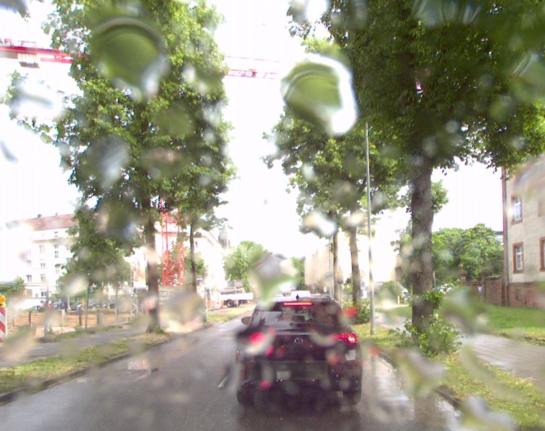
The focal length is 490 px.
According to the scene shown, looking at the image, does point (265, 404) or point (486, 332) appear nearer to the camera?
point (265, 404)

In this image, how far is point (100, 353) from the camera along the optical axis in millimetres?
13189

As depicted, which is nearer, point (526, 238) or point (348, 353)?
point (348, 353)

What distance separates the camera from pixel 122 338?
17671 mm

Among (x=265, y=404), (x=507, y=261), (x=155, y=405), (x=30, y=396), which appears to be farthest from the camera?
(x=507, y=261)

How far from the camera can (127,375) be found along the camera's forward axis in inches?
401

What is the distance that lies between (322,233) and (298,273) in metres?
7.54

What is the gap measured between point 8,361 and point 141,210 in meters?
7.36

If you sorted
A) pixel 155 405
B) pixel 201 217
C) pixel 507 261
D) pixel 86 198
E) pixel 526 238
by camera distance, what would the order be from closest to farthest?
pixel 155 405 → pixel 86 198 → pixel 201 217 → pixel 526 238 → pixel 507 261

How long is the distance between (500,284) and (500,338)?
23.4m

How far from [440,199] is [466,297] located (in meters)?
23.9

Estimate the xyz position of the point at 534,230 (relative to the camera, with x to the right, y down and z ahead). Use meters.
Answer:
(16.52, 1.01, 30.68)

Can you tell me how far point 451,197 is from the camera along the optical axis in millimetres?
23844

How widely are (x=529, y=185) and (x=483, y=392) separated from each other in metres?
28.6

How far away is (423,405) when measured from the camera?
10.6 m

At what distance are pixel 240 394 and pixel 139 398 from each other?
2.20 meters

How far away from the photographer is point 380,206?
67.7ft

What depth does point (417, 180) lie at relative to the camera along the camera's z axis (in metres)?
11.5

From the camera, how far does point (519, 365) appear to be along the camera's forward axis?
897cm

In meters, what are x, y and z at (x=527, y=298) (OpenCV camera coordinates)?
(16.63, 5.37, 31.00)

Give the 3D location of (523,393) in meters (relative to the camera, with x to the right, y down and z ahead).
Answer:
(3.54, 2.46, 6.53)

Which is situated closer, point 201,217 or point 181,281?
point 201,217

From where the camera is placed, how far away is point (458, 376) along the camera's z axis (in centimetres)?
792
